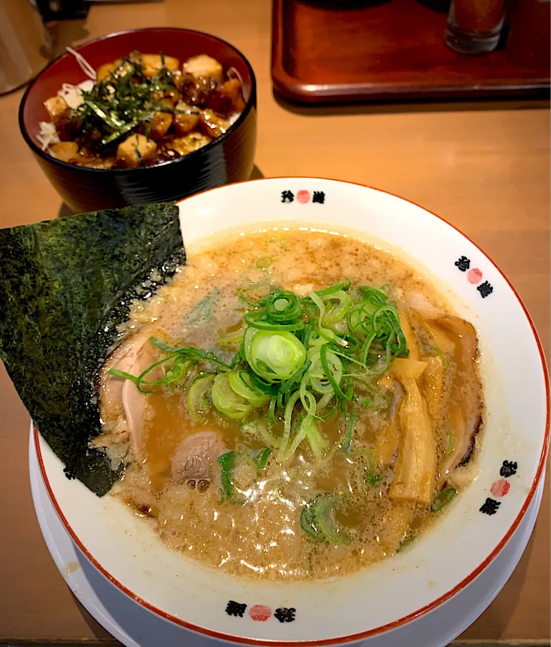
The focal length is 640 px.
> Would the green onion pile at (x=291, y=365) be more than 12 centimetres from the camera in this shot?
yes
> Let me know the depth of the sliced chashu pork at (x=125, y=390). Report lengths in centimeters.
27.5
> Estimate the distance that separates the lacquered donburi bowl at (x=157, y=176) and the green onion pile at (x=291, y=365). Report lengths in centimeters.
11.2
